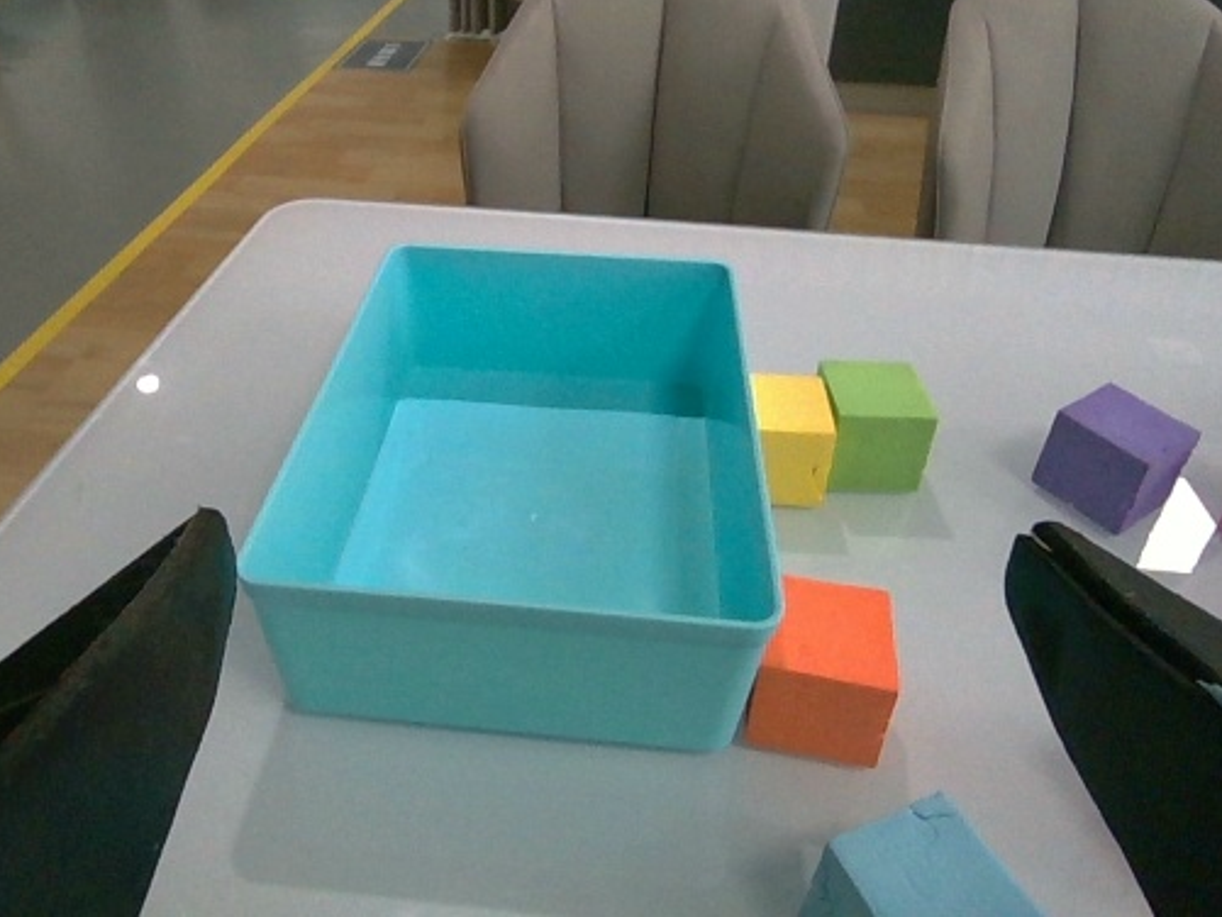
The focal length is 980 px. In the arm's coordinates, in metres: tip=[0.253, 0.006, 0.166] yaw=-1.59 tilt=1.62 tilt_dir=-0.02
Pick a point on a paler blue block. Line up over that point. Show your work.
Paler blue block: pixel (918, 862)
Where the gripper would land: below the picture
Error right in the picture: about 0.145 m
Error up in the picture: about 0.153 m
Picture right, in the arm's axes = (cos(yaw), sin(yaw)) = (cos(-1.59), sin(-1.59)) = (-0.019, -1.000)
Picture up, in the arm's axes = (-sin(yaw), cos(yaw)) = (1.000, -0.019)
Move = error right * picture right + error up * picture up = 0.145 * (-0.019, -1.000) + 0.153 * (1.000, -0.019) = (0.150, -0.148) m
New position = tip + move = (0.253, 0.006) + (0.150, -0.148) = (0.403, -0.142) m
Length of the move = sqrt(0.150^2 + (-0.148)^2) = 0.211 m
Lined up before the move (within 0.02 m)? 0.211 >= 0.02, so no
